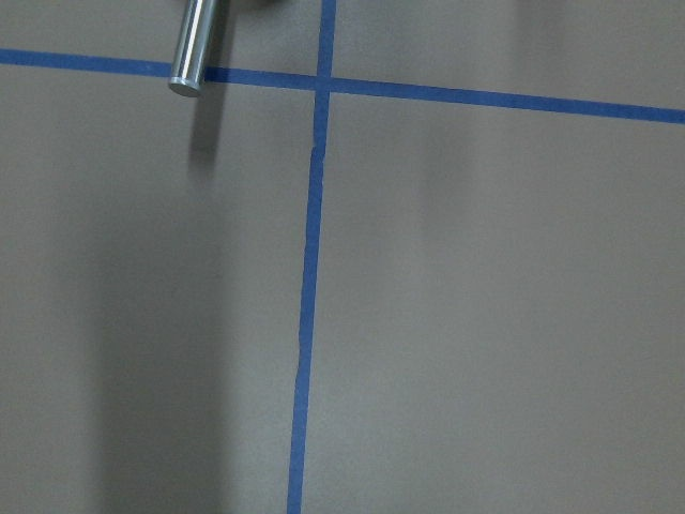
Work out how far the spot at pixel [170, 58] is from the spot at pixel [194, 230]. Report lengths in cm.
11.8
Find the distance between the spot at pixel [39, 291] and the camera. Report lengths in cm.
33.3
what is distance of the spot at pixel [587, 168] to the camera
Report lengths in cm.
35.7
How far do you reckon the spot at pixel [587, 168] is from the spot at pixel [213, 324]? Report lengths in cm.
28.8
Say how far the spot at pixel [39, 291] is from the spot at pixel [43, 436]. Report lengths in cm.
9.9
How far is the spot at pixel [194, 230] from where the picture was taken? Report lengths in cm.
33.9
what depth is the spot at pixel [227, 350] at
Report lengths in cm.
34.3
